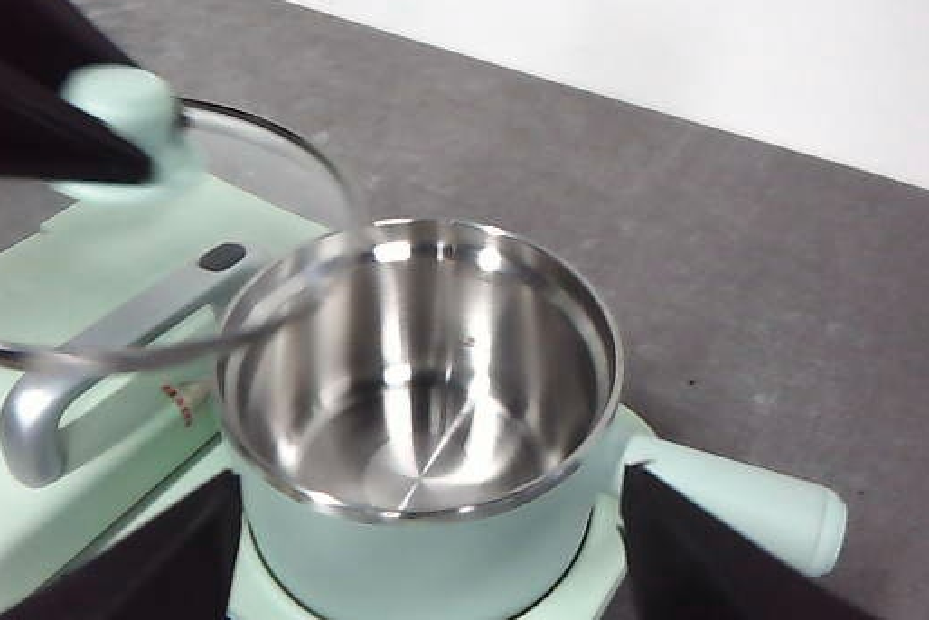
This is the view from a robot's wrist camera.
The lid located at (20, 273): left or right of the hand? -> left
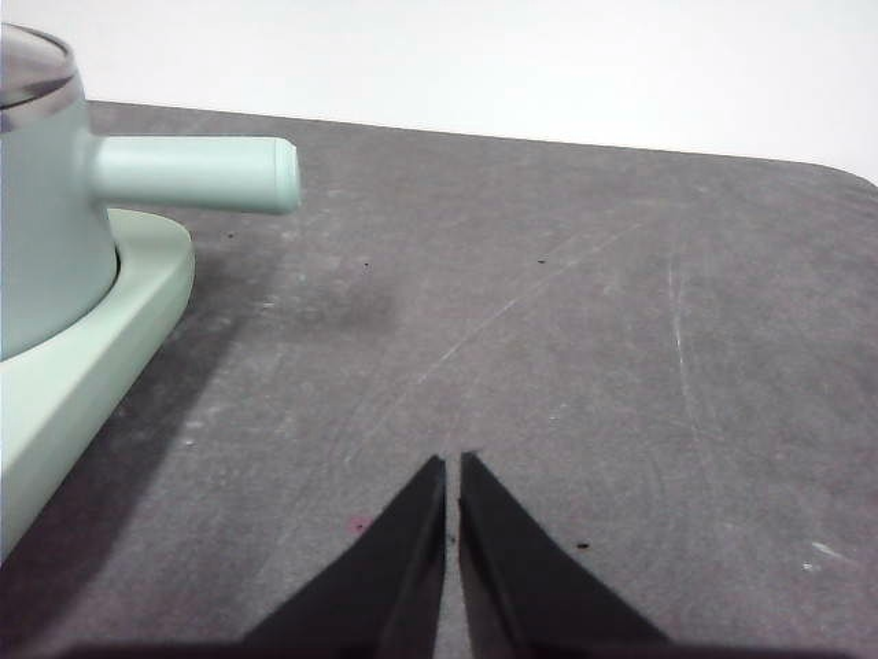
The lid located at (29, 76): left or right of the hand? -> left
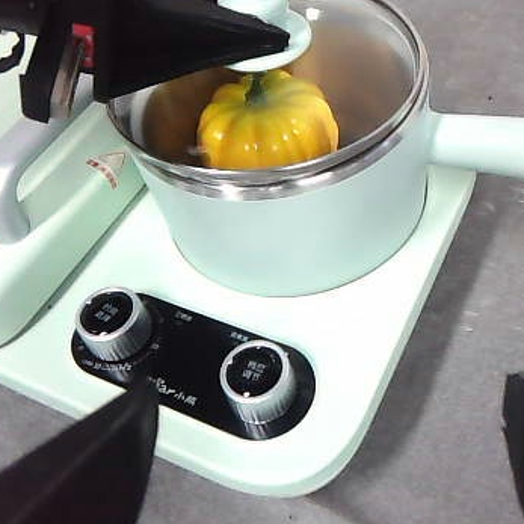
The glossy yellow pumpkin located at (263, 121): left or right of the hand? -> left
